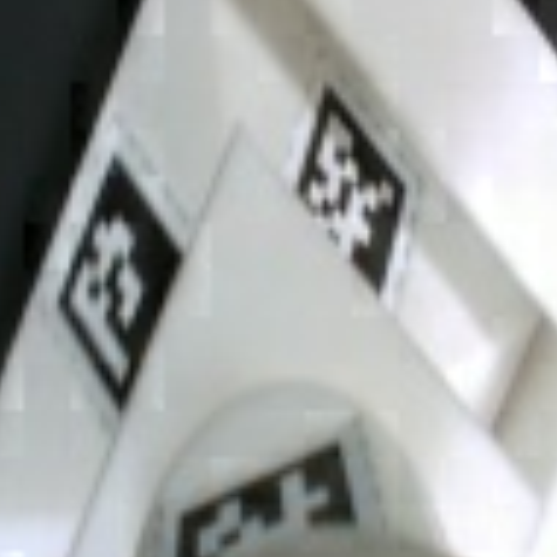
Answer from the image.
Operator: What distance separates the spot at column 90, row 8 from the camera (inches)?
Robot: 7.0
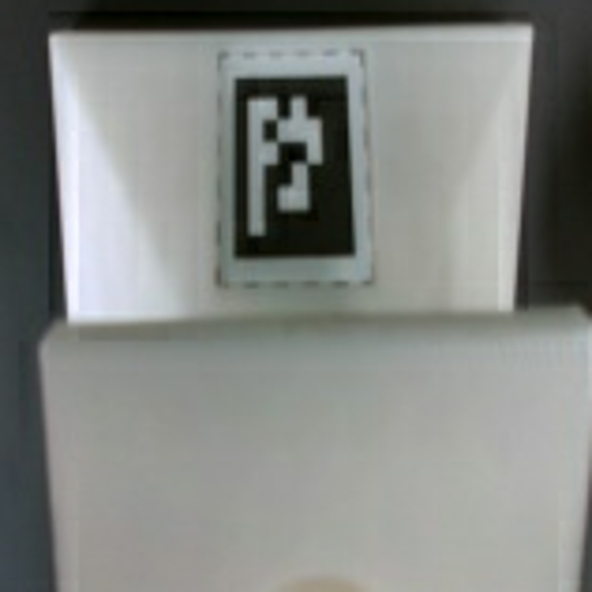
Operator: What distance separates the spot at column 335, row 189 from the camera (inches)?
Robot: 3.5
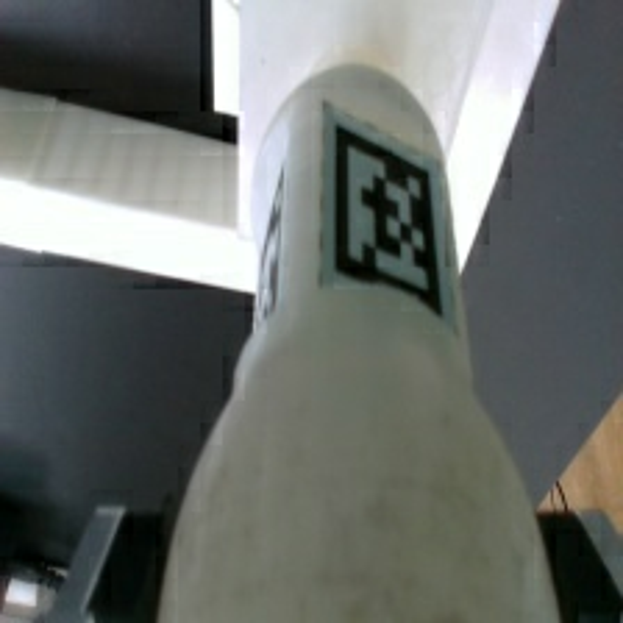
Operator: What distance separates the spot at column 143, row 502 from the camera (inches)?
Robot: 13.4
